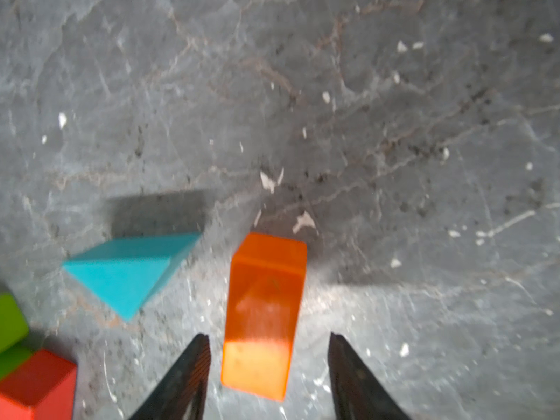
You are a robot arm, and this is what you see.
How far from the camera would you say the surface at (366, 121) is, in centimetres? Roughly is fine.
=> 10
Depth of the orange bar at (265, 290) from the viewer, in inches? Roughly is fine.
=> 3
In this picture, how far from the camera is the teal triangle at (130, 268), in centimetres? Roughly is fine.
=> 10
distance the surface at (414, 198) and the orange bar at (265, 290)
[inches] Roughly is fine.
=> 3
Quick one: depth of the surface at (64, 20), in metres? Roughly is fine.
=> 0.11
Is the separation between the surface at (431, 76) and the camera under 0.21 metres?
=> yes
